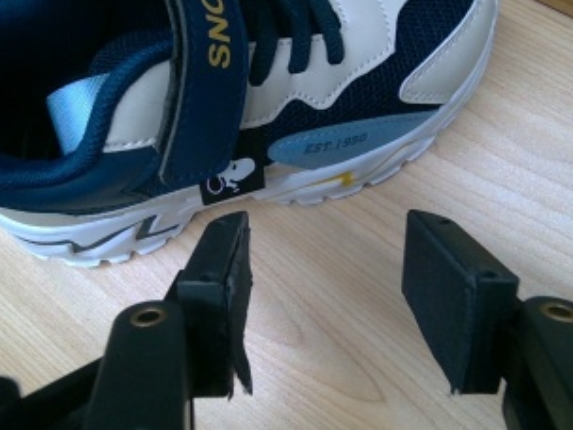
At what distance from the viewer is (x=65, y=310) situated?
0.188 metres

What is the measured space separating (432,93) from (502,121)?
5.1 centimetres

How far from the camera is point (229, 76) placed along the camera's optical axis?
0.355ft

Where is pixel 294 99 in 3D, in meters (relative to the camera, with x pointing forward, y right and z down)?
(0.131, 0.003, -0.037)

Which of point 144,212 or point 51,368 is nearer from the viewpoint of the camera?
point 144,212

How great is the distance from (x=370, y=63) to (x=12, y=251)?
18.4cm

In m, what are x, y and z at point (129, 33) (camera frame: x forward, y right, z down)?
(0.145, -0.056, -0.064)

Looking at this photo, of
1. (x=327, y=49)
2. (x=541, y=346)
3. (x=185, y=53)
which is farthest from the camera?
(x=327, y=49)

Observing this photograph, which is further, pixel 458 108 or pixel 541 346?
pixel 458 108

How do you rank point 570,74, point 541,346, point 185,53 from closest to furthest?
point 541,346, point 185,53, point 570,74

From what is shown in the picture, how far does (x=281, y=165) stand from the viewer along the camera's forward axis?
0.144 m

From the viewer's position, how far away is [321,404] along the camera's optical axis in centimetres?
16.6

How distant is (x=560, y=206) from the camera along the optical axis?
0.167 meters

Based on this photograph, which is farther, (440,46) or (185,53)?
(440,46)

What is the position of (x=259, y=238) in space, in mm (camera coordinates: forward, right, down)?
(182, -12, 10)

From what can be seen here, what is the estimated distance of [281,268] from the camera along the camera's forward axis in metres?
0.178

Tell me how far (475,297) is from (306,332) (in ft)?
0.360

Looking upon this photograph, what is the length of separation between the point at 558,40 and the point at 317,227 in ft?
0.450

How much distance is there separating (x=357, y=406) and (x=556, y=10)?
0.639 ft

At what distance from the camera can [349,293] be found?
0.173m

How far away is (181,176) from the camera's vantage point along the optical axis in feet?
0.387

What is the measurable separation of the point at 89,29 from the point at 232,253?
105 millimetres

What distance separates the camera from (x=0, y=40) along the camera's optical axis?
0.126 meters
